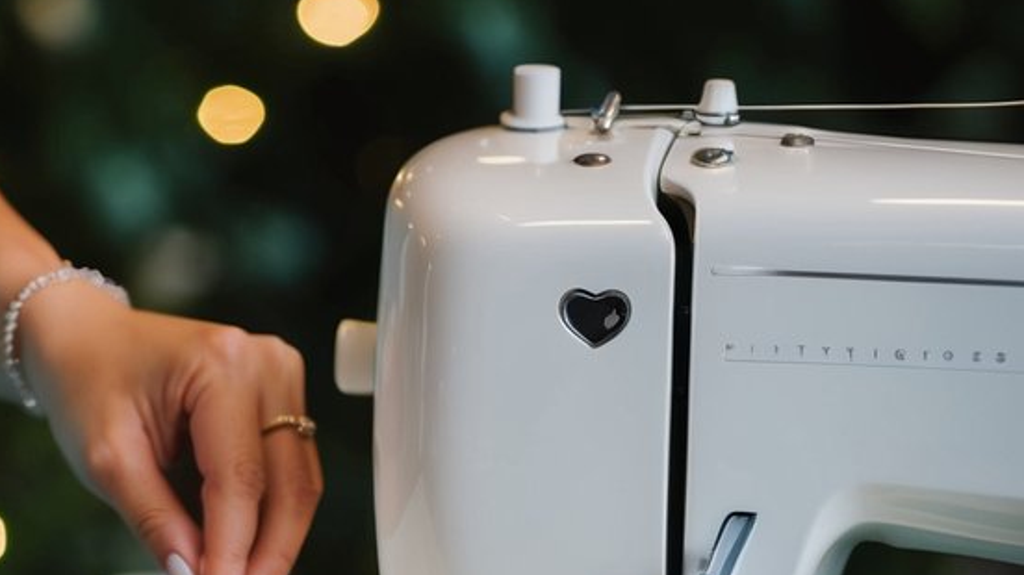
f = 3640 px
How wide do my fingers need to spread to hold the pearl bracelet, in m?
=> about 0.05 metres
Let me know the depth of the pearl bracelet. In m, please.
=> about 1.38 metres
